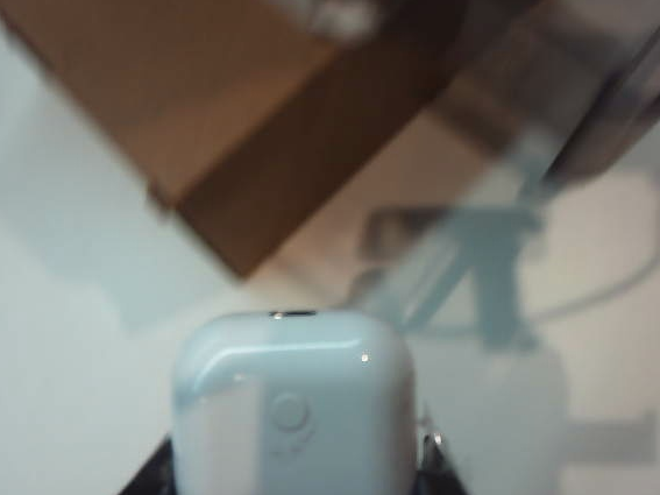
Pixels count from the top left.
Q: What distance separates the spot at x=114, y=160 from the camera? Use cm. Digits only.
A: 28.9
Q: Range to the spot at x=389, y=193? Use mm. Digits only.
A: 267
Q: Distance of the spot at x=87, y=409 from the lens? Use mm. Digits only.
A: 251
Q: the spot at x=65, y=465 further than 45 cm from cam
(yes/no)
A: No.
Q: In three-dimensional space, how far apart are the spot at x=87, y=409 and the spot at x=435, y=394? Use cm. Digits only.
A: 16.0
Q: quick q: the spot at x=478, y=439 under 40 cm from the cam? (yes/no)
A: Yes.
